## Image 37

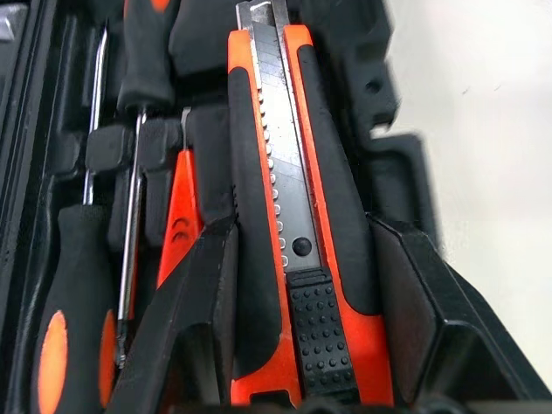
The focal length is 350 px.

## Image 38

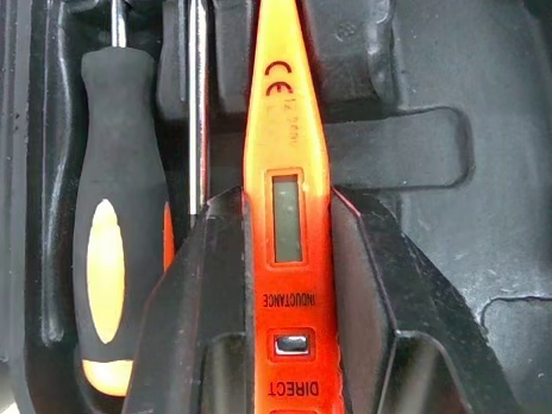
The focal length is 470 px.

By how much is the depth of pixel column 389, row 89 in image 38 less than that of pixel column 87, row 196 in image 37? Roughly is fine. 26 mm.
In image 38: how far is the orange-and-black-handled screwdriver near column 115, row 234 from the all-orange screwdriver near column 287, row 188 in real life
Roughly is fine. 41 mm.
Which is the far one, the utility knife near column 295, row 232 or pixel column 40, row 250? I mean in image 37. Pixel column 40, row 250.
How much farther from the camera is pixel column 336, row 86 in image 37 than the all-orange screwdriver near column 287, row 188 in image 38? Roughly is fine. 21 mm.
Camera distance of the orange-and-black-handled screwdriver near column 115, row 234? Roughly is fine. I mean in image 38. 104 mm.
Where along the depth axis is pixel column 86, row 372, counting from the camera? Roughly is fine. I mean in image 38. 106 mm.
